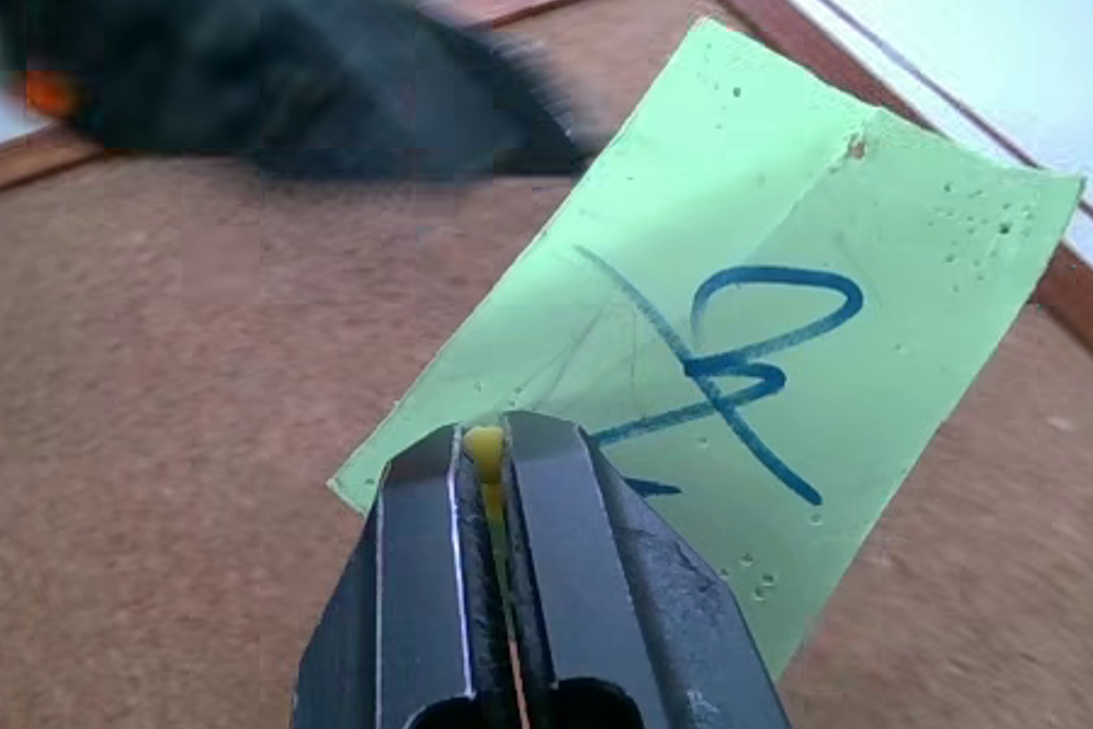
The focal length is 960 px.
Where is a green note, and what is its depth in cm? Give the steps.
Location: (780, 275)
Edges: (545, 231), (910, 469)
Size in the image = √((910 - 545)² + (469 - 231)²) = 436 px
Actual size ≈ 5.4 cm
Distance = focal length · actual size / size in the image = 960 · 5.4 / 436 = 11.9 cm
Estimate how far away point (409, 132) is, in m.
0.150
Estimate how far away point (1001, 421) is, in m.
0.220
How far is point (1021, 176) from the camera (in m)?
0.114
